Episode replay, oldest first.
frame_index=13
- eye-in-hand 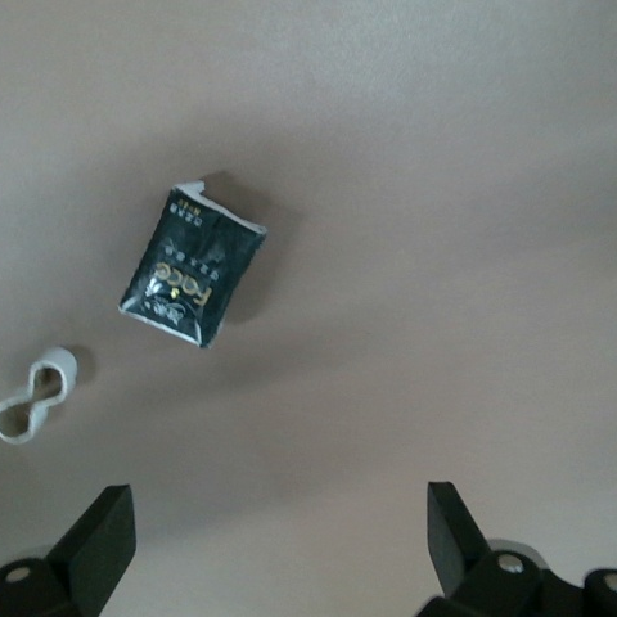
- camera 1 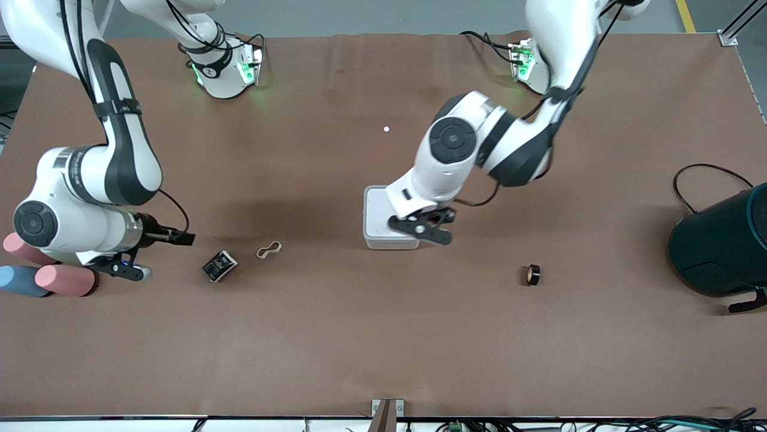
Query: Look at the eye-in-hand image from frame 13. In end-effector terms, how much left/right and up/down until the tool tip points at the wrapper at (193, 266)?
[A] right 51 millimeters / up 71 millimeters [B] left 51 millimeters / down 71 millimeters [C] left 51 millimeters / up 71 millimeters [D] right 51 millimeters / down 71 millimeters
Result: [C]
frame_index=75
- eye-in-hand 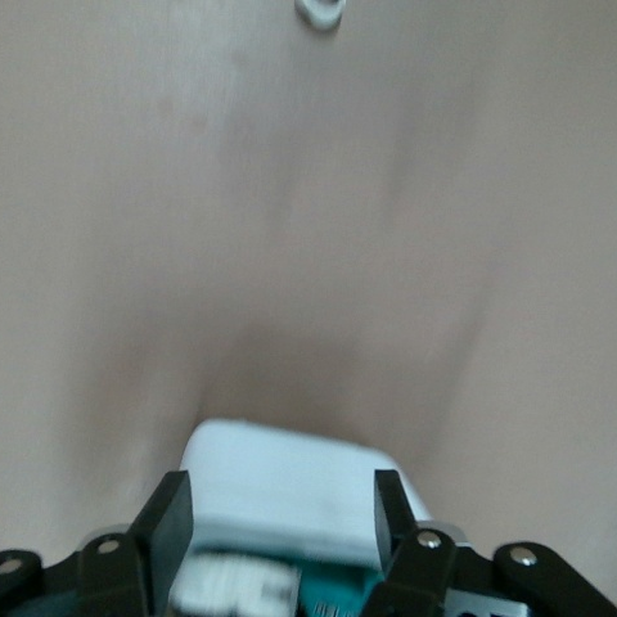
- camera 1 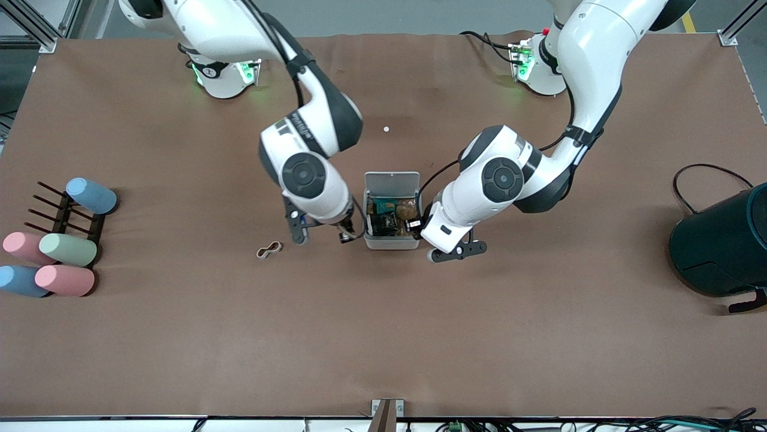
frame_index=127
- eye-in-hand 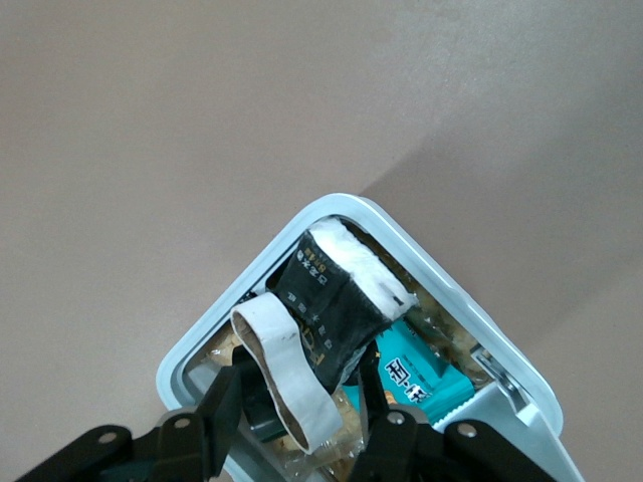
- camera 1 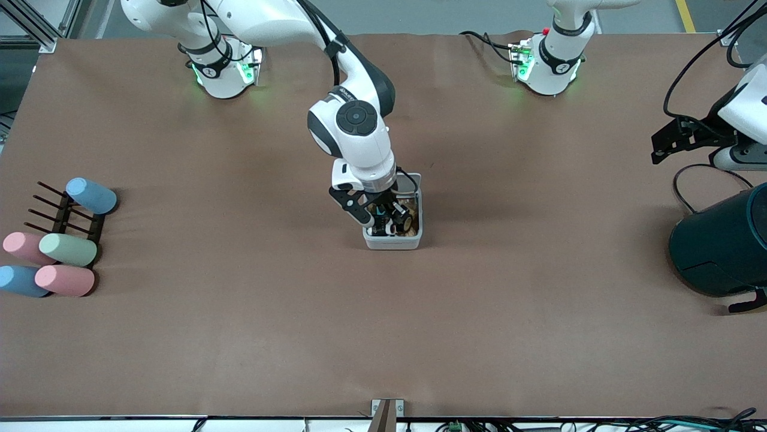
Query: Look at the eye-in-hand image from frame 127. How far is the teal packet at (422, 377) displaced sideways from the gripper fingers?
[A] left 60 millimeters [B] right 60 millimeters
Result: [B]
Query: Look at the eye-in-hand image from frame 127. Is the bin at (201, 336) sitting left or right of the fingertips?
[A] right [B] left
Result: [B]
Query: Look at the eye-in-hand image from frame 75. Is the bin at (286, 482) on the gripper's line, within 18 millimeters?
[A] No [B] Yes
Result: [A]
